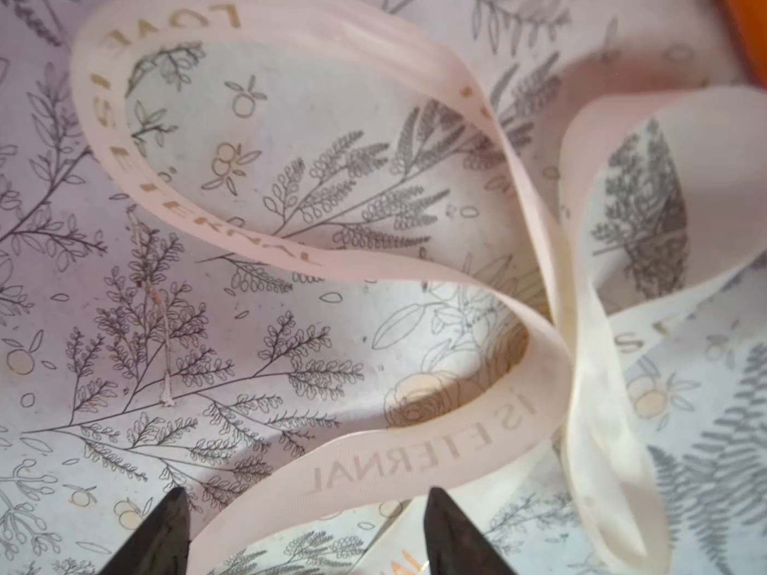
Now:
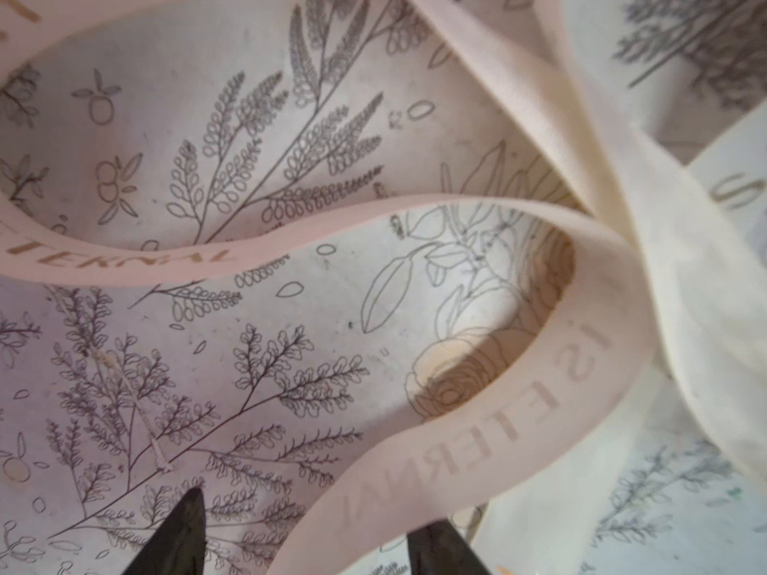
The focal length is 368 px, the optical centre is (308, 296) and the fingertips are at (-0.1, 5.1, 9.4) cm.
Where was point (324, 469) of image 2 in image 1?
[300, 442]
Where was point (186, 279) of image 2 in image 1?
[256, 259]
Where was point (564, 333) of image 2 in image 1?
[506, 395]
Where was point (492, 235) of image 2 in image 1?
[482, 313]
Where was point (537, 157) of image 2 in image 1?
[528, 274]
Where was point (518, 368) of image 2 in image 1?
[468, 409]
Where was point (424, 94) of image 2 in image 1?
[475, 203]
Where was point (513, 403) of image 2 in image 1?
[459, 432]
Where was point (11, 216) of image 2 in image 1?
[133, 152]
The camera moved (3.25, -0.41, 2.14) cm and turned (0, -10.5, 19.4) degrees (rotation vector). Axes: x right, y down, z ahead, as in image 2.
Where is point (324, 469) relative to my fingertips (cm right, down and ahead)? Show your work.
Same point in image 1: (300, 442)
Lens distortion: small
Corrected for the turn = (300, 442) rotated by (0, 10.5, -19.4) degrees = (417, 428)
Shift in x = 417 − 324 = 93 px
Pixels from centre = 417 − 308 = 109 px
Depth = (focal length × move right − pixels from centre × move ahead) ÷ shift = (368 × 3.25 − 109 × 2.14) ÷ 93 = (1196 − 233.26) ÷ 93 = 962.74 ÷ 93 = 10.4 cm
Right of the camera ≈ 0.5 cm
Down from the camera ≈ 4.5 cm
Offset = (right, down, depth) − fingertips = (0.5, 4.5, 10.4) − (-0.1, 5.1, 9.4) = (0.6, -0.6, 1.0) cm
Between the fingers? maybe
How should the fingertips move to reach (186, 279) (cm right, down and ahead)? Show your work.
Same point in image 1: (256, 259)
Lens distortion: small
Corrected for the turn = (256, 259) rotated by (0, 10.5, -19.4) degrees = (313, 267)
Shift in x = 313 − 186 = 127 px
Pixels from centre = 313 − 308 = 5 px
Depth = (focal length × move right − pixels from centre × move ahead) ÷ shift = (368 × 3.25 − 5 × 2.14) ÷ 127 = (1196 − 10.7) ÷ 127 = 1185.3 ÷ 127 = 9.3 cm
Right of the camera = (x − centre x) × depth ÷ focal length = (186 − 308) × 9.3 ÷ 368 = -3.1 cm
Down from the camera = (y − centre y) × depth ÷ focal length = (279 − 296) × 9.3 ÷ 368 = -0.4 cm
Offset = (right, down, depth) − fingertips = (-3.1, -0.4, 9.3) − (-0.1, 5.1, 9.4) = (-3.0, -5.5, -0.1) cm
Between the fingers? no
